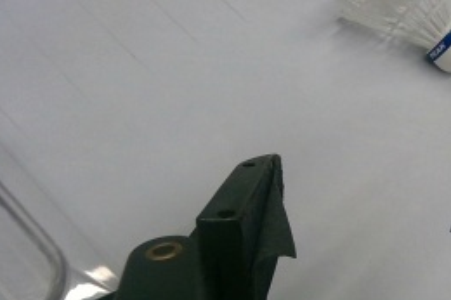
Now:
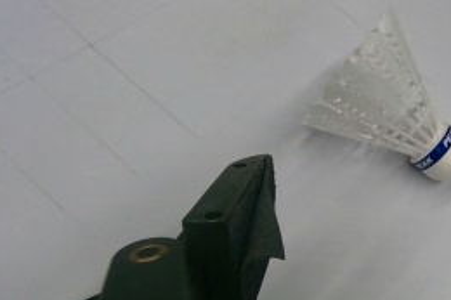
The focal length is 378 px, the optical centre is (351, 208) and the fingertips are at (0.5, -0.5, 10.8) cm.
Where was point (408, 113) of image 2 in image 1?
[425, 5]
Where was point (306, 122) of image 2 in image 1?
[336, 18]
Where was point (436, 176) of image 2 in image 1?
[448, 65]
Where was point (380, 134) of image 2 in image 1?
[400, 25]
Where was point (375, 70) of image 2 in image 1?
out of view
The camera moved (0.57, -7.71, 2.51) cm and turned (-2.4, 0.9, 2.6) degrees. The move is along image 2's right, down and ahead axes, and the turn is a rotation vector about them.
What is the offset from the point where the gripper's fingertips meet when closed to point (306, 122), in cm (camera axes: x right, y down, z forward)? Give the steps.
In image 1: (336, 18)
Lens distortion: small
With the camera's turn undone = (336, 18) rotated by (2.4, -0.9, -2.6) degrees = (320, -1)
Parallax in y = -1 − 122 = -123 px
Pixels from centre = -1 − 208 = -209 px
Depth = (focal length × move down − pixels from centre × move ahead) / parallax = (378 × (-7.71) − (-209) × 2.51) / (-123) = (-2914.38 − (-524.59)) / (-123) = -2389.79 / (-123) = 19.4 cm
Right of the camera = (x − centre x) × depth / focal length = (306 − 351) × 19.4 / 378 = -2.3 cm
Down from the camera = (y − centre y) × depth / focal length = (122 − 208) × 19.4 / 378 = -4.4 cm
Offset = (right, down, depth) − fingertips = (-2.3, -4.4, 19.4) − (0.5, -0.5, 10.8) = (-2.8, -3.9, 8.6) cm
Between the fingers? no
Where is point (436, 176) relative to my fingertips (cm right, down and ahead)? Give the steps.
In image 1: (448, 65)
Lens distortion: small
With the camera's turn undone = (448, 65) rotated by (2.4, -0.9, -2.6) degrees = (436, 43)
Parallax in y = 43 − 176 = -133 px
Pixels from centre = 43 − 208 = -165 px
Depth = (focal length × move down − pixels from centre × move ahead) / parallax = (378 × (-7.71) − (-165) × 2.51) / (-133) = (-2914.38 − (-414.15)) / (-133) = -2500.23 / (-133) = 18.8 cm
Right of the camera = (x − centre x) × depth / focal length = (436 − 351) × 18.8 / 378 = 4.2 cm
Down from the camera = (y − centre y) × depth / focal length = (176 − 208) × 18.8 / 378 = -1.6 cm
Offset = (right, down, depth) − fingertips = (4.2, -1.6, 18.8) − (0.5, -0.5, 10.8) = (3.7, -1.1, 8.0) cm
Between the fingers? no
